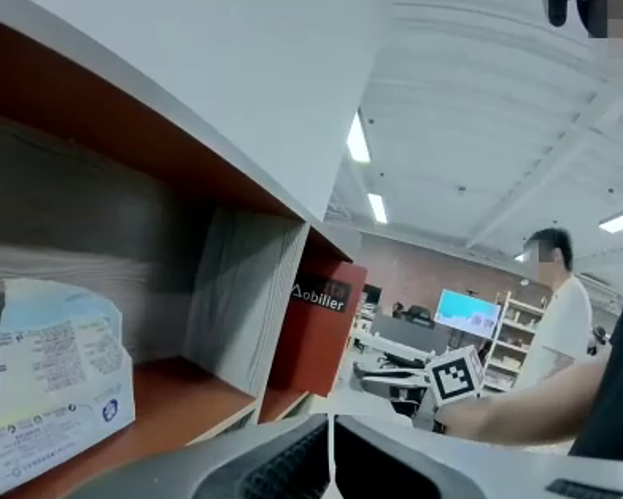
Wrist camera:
Q1. Note to self: check how much farther the point at (483, 205) is from the camera than the point at (336, 336). Answer in a sentence.
A1. Along the depth axis, the point at (483, 205) lies beyond the point at (336, 336) by 8.7 ft.

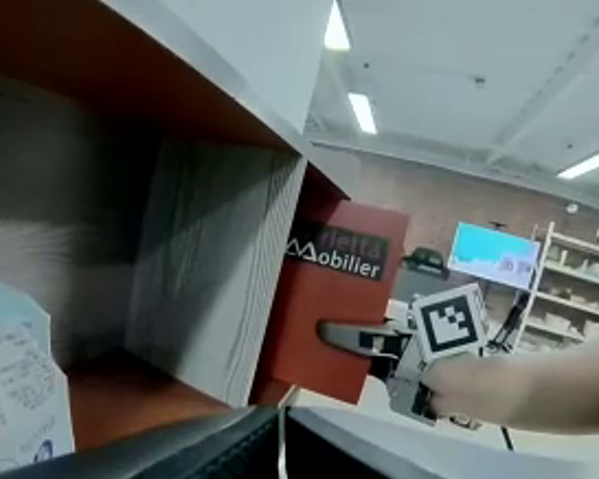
Q2. Note to self: check how much farther the point at (143, 306) is from the camera than the point at (378, 447). Answer in a sentence.
A2. Along the depth axis, the point at (143, 306) lies beyond the point at (378, 447) by 0.6 ft.

